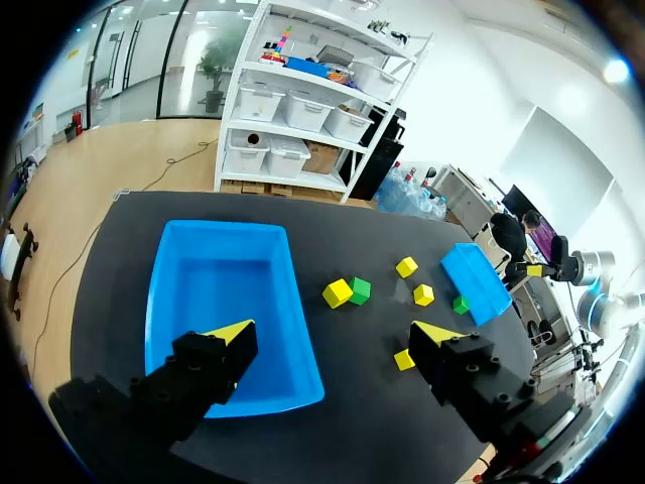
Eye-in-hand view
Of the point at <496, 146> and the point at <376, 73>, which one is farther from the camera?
the point at <496, 146>

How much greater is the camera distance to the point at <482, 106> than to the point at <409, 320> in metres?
~1.46 m

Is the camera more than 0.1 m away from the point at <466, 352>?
no

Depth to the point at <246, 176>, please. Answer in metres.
~1.38 m

